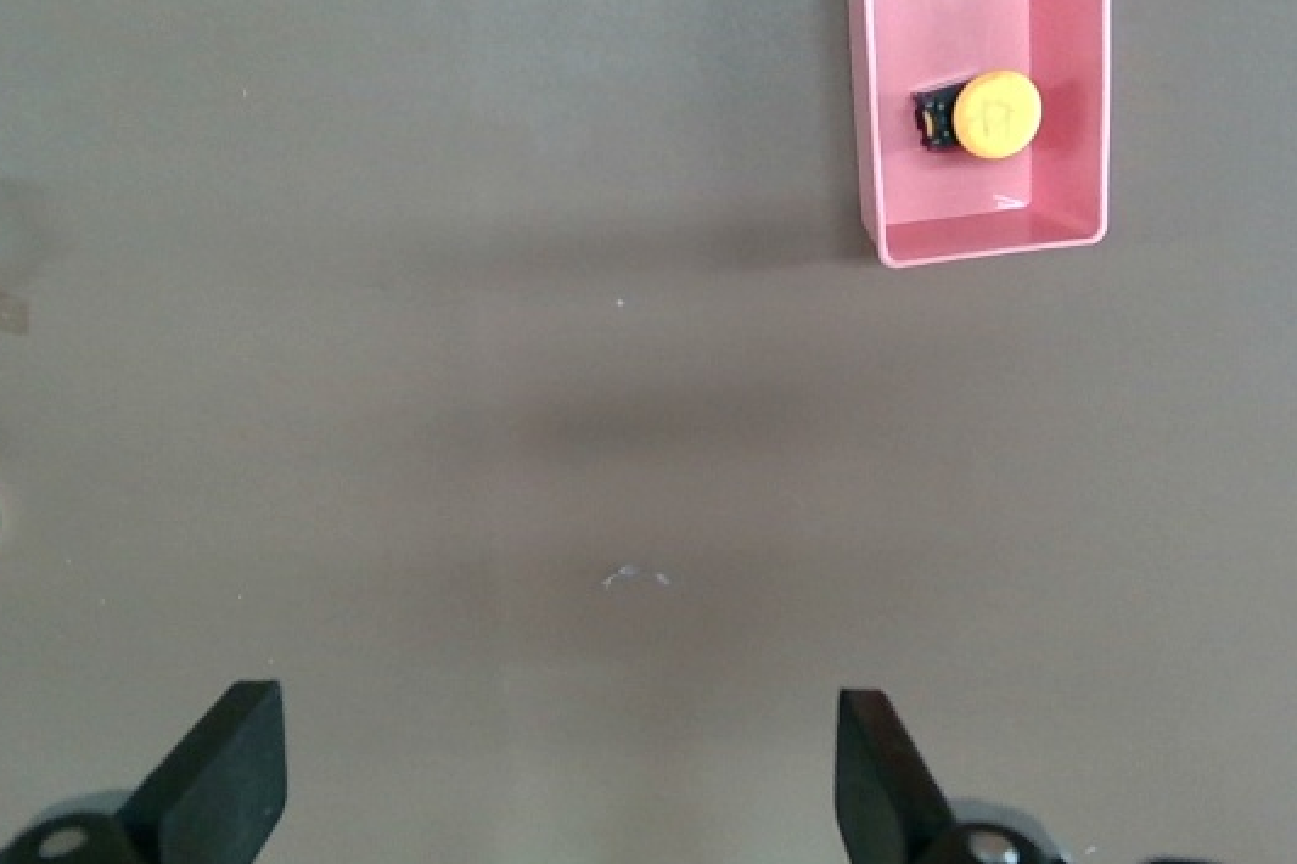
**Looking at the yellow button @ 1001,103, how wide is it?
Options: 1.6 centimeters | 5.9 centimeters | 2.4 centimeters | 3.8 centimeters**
3.8 centimeters

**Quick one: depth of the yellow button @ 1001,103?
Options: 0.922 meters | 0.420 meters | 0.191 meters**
0.420 meters

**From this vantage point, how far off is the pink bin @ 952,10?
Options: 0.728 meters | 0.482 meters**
0.482 meters

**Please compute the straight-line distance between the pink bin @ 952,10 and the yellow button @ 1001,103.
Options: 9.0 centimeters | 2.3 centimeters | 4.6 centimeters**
9.0 centimeters

